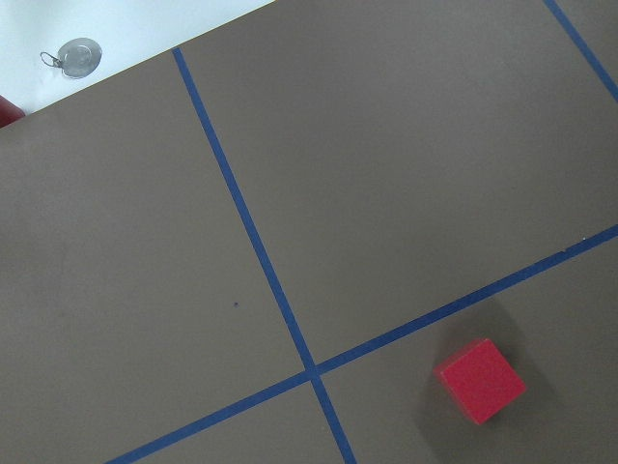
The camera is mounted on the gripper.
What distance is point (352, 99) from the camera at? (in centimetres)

Looks like 49.5 cm.

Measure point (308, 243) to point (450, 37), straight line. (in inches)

The distance is about 11.1 in.

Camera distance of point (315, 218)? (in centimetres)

Looks like 46.8 cm.

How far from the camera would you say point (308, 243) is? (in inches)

Roughly 18.2 in from the viewpoint.

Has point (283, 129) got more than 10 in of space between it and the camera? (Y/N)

Y.

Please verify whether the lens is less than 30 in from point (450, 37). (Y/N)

Y.

